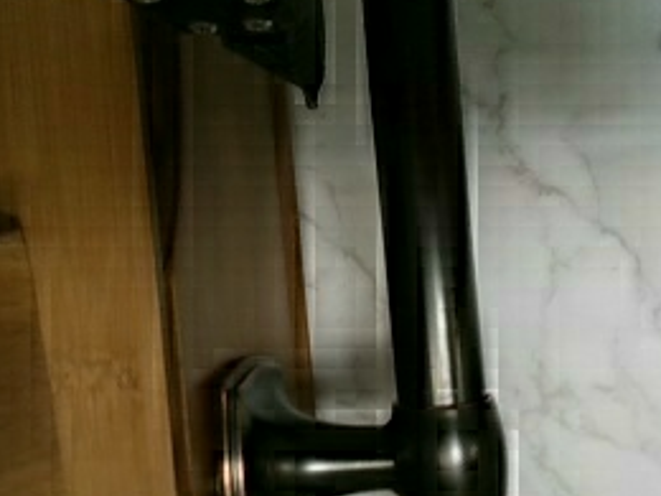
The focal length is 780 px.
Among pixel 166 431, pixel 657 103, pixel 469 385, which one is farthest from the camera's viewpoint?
pixel 657 103

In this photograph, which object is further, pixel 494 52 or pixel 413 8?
pixel 494 52

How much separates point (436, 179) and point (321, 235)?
0.10 m

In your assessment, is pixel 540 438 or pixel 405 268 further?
pixel 540 438

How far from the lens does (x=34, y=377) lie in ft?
0.47

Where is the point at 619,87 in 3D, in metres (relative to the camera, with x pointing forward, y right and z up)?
(0.252, 0.093, 0.052)

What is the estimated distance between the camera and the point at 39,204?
150 mm

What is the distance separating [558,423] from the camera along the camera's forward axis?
0.842ft

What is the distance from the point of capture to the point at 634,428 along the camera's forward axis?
0.25m

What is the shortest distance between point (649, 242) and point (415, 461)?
0.393 ft

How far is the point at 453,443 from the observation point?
0.584ft

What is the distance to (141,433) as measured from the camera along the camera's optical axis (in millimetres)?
147

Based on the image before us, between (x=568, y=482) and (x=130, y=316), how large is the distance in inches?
6.74

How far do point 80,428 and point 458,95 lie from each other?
4.37 inches

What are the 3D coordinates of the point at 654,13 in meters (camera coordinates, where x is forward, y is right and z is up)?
(0.249, 0.104, 0.075)

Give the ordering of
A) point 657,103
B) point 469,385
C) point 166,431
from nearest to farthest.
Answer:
point 166,431
point 469,385
point 657,103

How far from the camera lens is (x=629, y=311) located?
25.2cm

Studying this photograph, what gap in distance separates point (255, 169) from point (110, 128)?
0.08 metres

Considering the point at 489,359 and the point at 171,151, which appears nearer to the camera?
the point at 171,151

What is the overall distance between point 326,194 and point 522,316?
0.256 feet

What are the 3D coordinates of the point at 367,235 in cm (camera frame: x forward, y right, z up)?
(26.8, 1.3, 0.4)

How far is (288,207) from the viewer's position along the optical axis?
25.8 cm

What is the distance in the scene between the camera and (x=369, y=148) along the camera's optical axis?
0.877 feet
